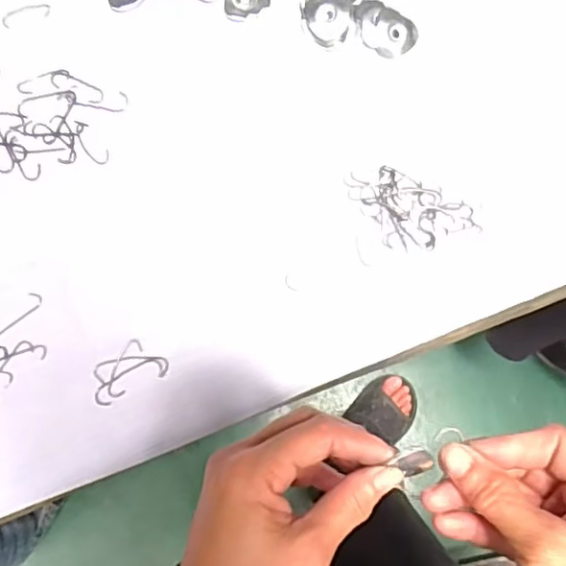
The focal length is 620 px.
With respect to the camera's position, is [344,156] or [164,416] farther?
[344,156]

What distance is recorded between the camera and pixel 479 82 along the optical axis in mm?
485

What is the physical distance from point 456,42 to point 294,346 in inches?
10.82

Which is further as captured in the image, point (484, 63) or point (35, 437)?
point (484, 63)

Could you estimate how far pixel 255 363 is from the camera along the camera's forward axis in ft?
1.401

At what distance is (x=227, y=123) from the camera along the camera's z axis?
464 millimetres

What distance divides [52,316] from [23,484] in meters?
0.112

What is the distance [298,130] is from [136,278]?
6.43 inches

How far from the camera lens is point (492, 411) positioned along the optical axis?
1.238 metres

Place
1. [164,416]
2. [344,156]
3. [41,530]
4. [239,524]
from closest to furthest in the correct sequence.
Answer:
[239,524]
[164,416]
[344,156]
[41,530]

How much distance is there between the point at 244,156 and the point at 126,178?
8.9cm

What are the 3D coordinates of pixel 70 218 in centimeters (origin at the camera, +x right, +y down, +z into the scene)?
(-15.4, -4.7, 44.5)

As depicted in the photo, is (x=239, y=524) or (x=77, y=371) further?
(x=77, y=371)

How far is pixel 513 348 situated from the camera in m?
1.052

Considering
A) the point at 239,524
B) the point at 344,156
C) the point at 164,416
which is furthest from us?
the point at 344,156

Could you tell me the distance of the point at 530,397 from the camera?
1.228 meters

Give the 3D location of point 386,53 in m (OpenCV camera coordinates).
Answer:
(0.080, -0.179, 0.480)

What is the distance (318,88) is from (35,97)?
0.703 feet

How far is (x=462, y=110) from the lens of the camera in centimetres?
47.9

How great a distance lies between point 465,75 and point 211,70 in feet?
0.654

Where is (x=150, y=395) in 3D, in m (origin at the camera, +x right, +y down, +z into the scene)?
(-0.089, 0.075, 0.412)

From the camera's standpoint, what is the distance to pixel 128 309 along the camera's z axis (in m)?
0.431

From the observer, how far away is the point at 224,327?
43.0 centimetres
